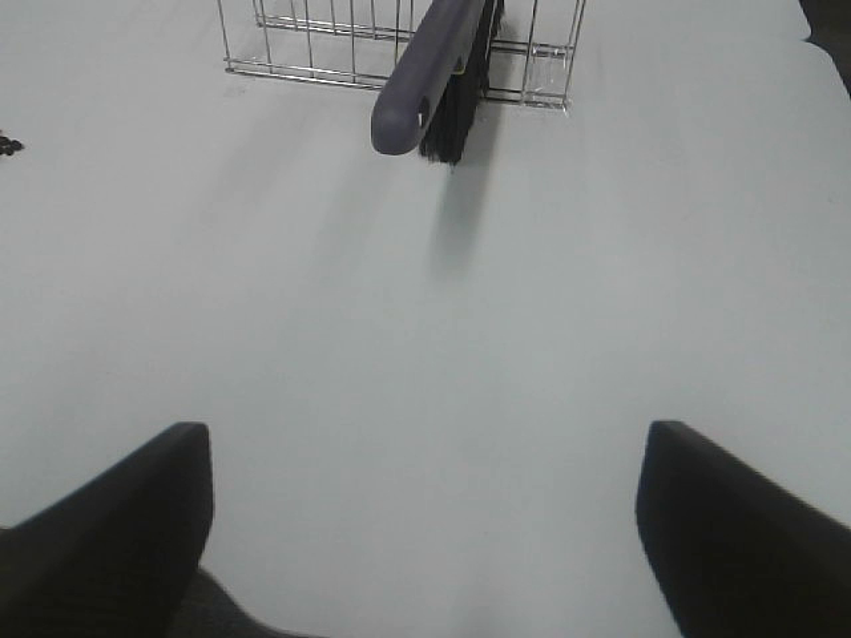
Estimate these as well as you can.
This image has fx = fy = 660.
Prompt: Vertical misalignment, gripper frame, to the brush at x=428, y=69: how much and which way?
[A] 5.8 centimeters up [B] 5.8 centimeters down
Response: A

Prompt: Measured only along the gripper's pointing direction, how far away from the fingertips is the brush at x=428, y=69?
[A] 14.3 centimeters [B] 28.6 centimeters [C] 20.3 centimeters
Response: B

